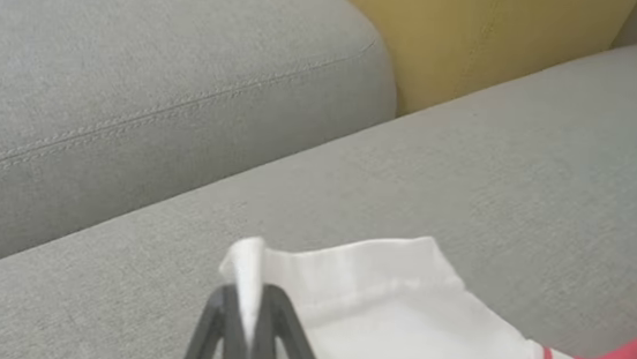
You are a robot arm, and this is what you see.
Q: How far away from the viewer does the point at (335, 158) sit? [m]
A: 0.364 m
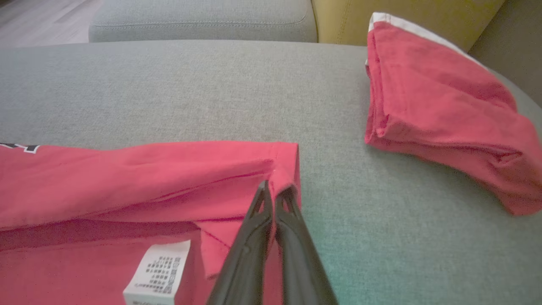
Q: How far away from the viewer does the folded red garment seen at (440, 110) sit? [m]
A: 0.153 m
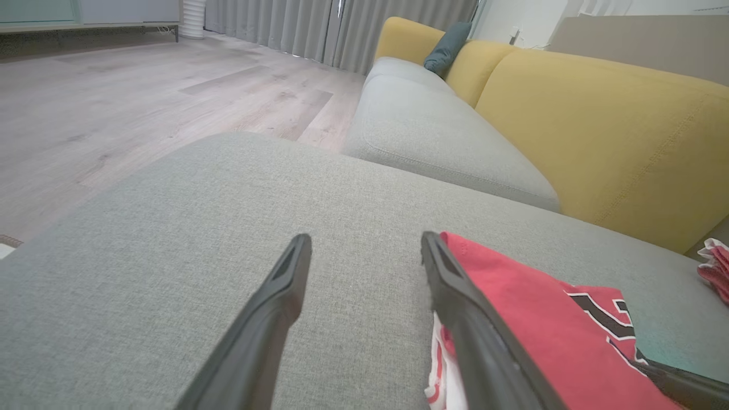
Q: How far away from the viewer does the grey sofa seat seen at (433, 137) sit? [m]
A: 0.703 m
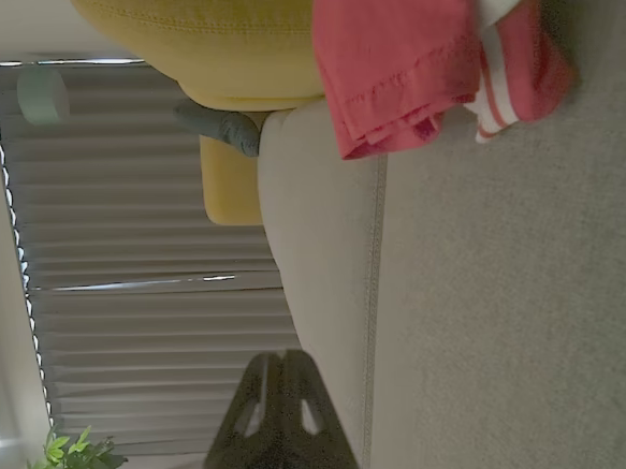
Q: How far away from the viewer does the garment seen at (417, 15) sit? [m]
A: 0.200 m
